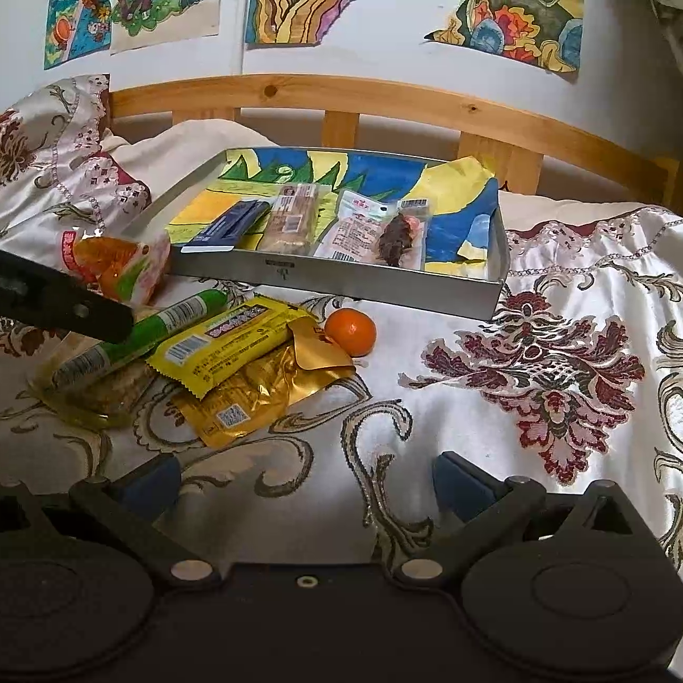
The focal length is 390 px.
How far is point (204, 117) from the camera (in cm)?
50.5
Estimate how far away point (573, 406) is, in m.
0.167
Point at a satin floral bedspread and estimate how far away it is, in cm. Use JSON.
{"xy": [593, 373], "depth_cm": 18.7}
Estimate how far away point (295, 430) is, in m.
0.162
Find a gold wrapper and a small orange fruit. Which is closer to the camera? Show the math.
Gold wrapper: pixel (257, 394), depth ≈ 20.6 cm
Small orange fruit: pixel (348, 328), depth ≈ 23.9 cm
Depths: 20.6 < 23.9
Closer to the camera: gold wrapper
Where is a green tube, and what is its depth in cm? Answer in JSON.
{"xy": [103, 359], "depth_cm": 19.3}
